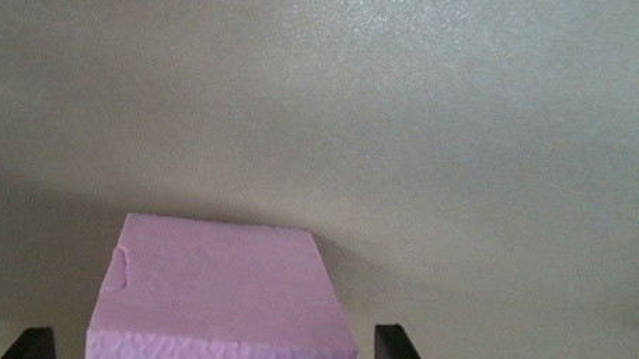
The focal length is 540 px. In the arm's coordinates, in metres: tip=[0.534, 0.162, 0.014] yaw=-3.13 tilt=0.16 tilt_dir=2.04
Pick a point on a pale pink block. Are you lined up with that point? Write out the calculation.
Pale pink block: at (215, 303)
Going straight down, the gripper lands at: (215, 334)
Offset right in the picture ≈ 0.000 m
Offset up in the picture ≈ 0.028 m
Picture right, in the arm's axes = (cos(yaw), sin(yaw)) = (cos(-3.13), sin(-3.13)) = (-1.000, -0.012)
Picture up, in the arm's axes = (-sin(yaw), cos(yaw)) = (0.012, -1.000)
Move = offset right · picture right + offset up · picture up = 0.000 · (-1.000, -0.012) + 0.028 · (0.012, -1.000) = (0.000, -0.028) m
Target = tip + move = (0.534, 0.162) + (0.000, -0.028) = (0.534, 0.134) m
Distance to move = √(0.000² + (-0.028)²) = 0.028 m
Lined up (within 0.02 m)? 0.028 ≥ 0.02, so no
